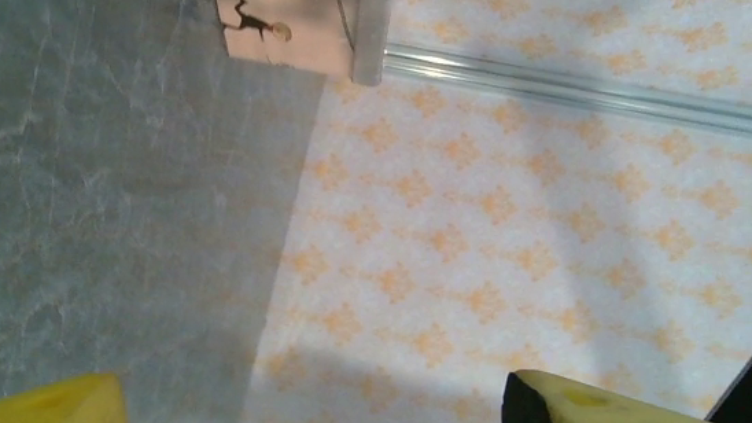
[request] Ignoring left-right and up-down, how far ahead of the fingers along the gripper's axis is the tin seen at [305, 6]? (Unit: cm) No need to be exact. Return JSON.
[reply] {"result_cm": 20}
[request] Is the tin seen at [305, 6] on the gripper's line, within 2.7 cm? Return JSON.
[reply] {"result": false}
